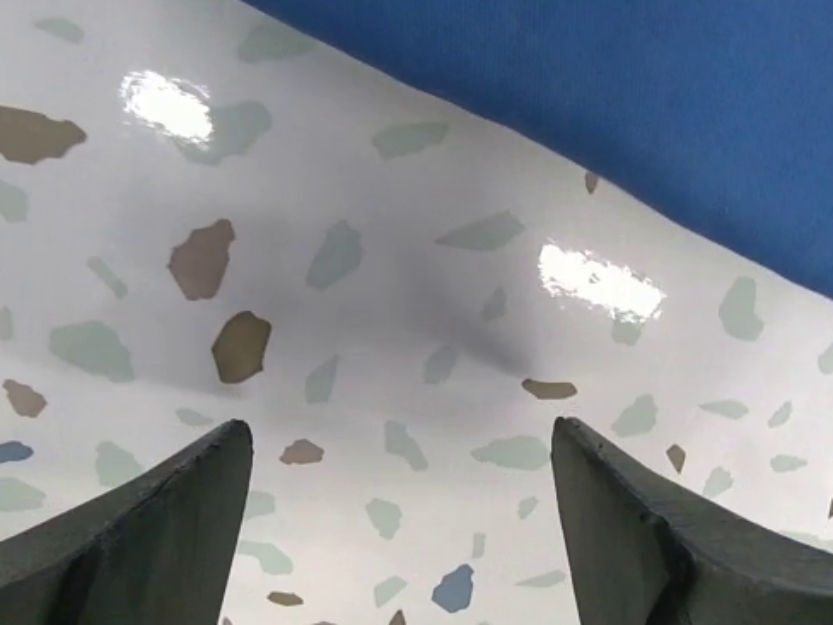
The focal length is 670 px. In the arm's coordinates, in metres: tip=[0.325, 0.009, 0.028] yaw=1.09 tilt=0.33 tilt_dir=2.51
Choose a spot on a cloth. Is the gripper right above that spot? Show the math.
Cloth: pixel (757, 64)
Going straight down, the gripper lands at: (401, 385)
Gap right in the picture ≈ 0.069 m
Gap up in the picture ≈ 0.075 m
Picture right, in the arm's axes = (cos(yaw), sin(yaw)) = (cos(1.09), sin(1.09)) = (0.462, 0.887)
Picture up, in the arm's axes = (-sin(yaw), cos(yaw)) = (-0.887, 0.462)
Move = gap right · picture right + gap up · picture up = 0.069 · (0.462, 0.887) + 0.075 · (-0.887, 0.462) = (-0.035, 0.096) m
Goal = tip + move = (0.325, 0.009) + (-0.035, 0.096) = (0.290, 0.105) m
Distance to move = √((-0.035)² + 0.096²) = 0.102 m
Lined up (within 0.02 m)? 0.102 ≥ 0.02, so no
